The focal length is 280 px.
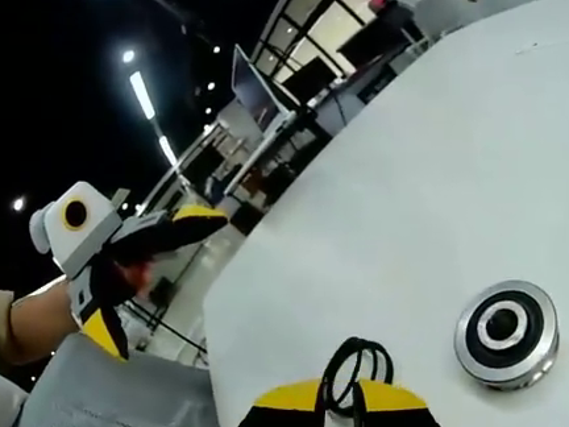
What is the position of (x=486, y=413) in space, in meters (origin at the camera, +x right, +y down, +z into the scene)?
(0.073, 0.076, 0.063)

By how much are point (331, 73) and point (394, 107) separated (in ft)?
7.42

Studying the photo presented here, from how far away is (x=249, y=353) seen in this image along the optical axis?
24.1 centimetres

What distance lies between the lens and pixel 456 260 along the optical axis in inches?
5.22

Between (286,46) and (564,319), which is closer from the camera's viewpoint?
(564,319)

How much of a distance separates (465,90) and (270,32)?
169.94 inches

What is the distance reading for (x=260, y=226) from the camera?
0.56 metres

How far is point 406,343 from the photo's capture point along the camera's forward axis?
0.12 m

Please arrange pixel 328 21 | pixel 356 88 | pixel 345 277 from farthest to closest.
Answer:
pixel 328 21
pixel 356 88
pixel 345 277

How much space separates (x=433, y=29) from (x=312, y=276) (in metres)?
2.34

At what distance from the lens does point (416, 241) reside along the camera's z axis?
17.1cm

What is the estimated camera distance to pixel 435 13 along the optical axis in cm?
150.5

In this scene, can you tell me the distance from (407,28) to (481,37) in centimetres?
180.6

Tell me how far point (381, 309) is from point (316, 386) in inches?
3.35

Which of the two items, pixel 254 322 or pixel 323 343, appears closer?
pixel 323 343

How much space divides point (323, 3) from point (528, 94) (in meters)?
3.69

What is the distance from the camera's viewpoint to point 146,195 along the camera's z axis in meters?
4.62

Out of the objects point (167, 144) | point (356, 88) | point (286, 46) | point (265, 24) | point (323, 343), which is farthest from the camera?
point (167, 144)

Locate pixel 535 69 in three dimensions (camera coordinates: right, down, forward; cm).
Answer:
(26.6, -17.9, 18.5)

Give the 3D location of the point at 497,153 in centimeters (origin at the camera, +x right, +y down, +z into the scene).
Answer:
(15.6, -5.0, 16.1)

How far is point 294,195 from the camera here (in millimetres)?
518

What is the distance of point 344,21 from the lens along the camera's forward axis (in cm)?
284.0

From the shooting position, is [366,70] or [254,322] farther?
[366,70]
